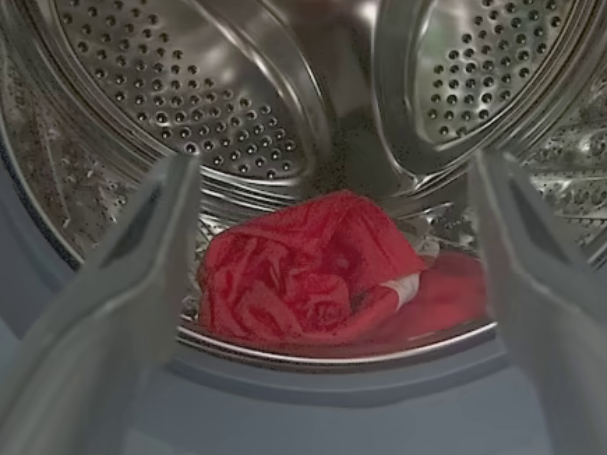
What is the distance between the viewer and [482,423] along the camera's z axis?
0.326 metres

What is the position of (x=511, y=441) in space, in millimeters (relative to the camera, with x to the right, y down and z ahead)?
(91, 93, 311)

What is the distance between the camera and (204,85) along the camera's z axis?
2.010ft

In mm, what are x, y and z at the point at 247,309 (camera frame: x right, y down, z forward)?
(-33, 48, 424)

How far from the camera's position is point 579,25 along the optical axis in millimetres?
572

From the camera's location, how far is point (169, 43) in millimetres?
590

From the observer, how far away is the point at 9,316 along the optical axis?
0.269 meters

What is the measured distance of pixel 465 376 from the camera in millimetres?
359

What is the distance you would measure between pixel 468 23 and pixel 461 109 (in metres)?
0.083

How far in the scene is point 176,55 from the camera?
23.53 inches

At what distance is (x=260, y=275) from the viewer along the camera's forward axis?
0.432 m

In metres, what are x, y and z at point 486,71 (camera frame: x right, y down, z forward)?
(0.164, -0.139, 0.602)

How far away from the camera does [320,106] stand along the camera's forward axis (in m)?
0.619
